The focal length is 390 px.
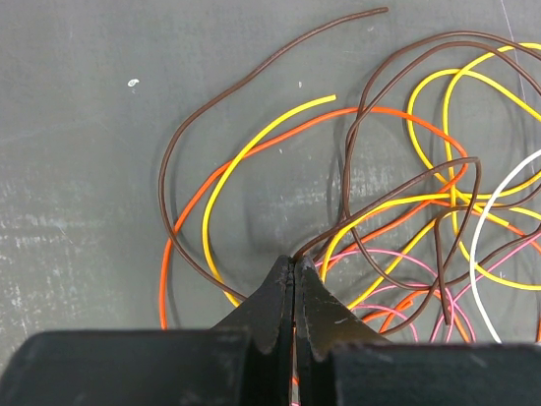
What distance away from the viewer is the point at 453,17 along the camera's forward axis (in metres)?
0.167

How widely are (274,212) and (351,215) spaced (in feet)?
0.109

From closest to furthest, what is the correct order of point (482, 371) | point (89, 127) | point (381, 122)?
1. point (482, 371)
2. point (89, 127)
3. point (381, 122)

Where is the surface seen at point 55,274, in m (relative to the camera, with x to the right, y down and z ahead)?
(-0.079, 0.027, 0.144)

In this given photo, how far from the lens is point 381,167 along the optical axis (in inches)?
6.50

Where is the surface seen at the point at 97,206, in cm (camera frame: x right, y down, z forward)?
(-6.4, 0.2, 14.5)

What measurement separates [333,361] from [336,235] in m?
0.130

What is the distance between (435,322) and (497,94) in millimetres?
111

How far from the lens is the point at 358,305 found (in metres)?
0.165

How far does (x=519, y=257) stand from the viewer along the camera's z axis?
0.182 meters

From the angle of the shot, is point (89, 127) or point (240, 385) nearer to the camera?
point (240, 385)

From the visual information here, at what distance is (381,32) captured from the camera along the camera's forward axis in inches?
6.35

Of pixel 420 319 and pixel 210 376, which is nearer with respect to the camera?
pixel 210 376

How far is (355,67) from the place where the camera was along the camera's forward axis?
16.0 centimetres

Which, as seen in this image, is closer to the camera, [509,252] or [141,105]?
[141,105]

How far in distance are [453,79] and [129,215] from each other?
14.9 centimetres

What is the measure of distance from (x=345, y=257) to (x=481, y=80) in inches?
4.04

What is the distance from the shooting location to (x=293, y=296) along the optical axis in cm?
10.1

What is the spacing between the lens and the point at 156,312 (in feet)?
0.498

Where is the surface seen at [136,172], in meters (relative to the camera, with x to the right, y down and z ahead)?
(-0.050, -0.011, 0.147)

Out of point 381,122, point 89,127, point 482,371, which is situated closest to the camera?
point 482,371

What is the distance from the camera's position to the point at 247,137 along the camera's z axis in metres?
0.154

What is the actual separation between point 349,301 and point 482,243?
7.2 centimetres
